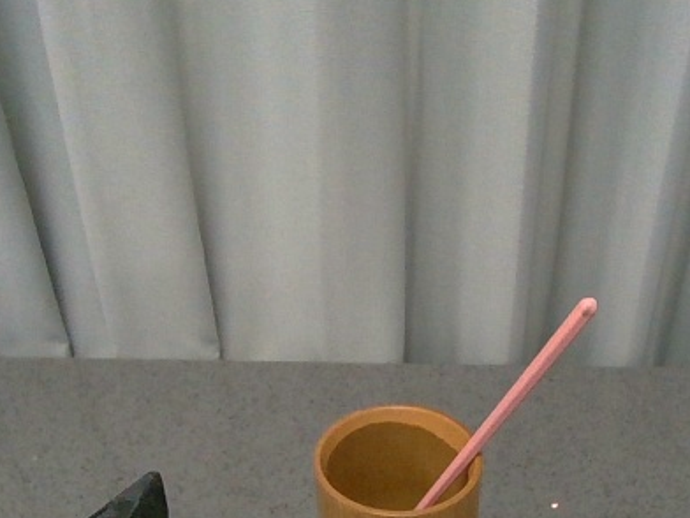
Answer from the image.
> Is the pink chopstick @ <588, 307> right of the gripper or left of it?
right
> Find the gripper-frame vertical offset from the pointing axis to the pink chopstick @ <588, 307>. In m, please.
down by 0.069
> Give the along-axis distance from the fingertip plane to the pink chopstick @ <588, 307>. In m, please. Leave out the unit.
0.187
